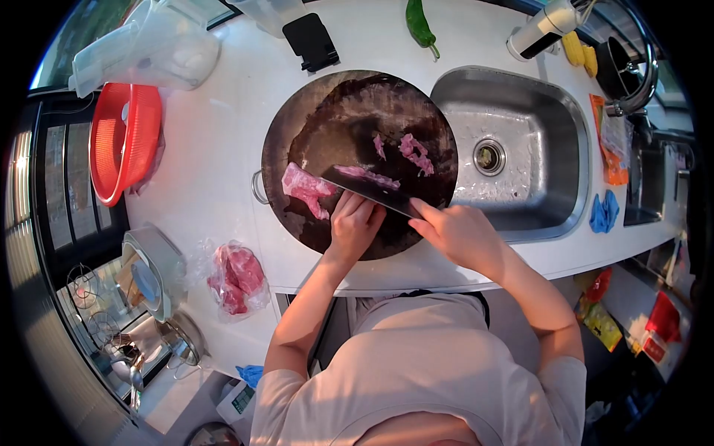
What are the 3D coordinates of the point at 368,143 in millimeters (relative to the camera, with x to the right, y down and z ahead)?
(18, -126, 354)

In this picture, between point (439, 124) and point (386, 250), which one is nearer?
point (439, 124)

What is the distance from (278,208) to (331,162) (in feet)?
0.427

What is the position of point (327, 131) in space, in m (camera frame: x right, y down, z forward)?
(-0.049, -0.149, 0.355)

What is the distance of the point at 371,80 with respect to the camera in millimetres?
326

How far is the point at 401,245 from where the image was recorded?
1.285 ft

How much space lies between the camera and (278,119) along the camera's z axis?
0.361 metres

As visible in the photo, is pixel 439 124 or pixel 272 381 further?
pixel 439 124

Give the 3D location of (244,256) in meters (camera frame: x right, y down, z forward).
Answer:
(-0.249, 0.077, 0.457)

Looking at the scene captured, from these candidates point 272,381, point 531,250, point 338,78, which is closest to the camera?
point 272,381

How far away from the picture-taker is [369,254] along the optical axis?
0.409 meters

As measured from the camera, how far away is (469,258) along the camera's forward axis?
0.246 metres

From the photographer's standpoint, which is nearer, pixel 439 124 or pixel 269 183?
pixel 439 124

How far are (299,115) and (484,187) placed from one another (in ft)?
1.739

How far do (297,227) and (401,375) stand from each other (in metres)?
0.303

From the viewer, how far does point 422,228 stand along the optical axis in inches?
11.22

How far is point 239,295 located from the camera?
485 millimetres

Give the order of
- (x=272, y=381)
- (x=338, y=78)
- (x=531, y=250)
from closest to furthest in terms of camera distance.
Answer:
(x=272, y=381)
(x=338, y=78)
(x=531, y=250)

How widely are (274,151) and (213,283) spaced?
0.333m

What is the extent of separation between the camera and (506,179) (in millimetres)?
572

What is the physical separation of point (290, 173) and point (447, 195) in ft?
0.875

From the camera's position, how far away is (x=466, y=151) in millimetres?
574

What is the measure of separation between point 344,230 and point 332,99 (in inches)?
8.61
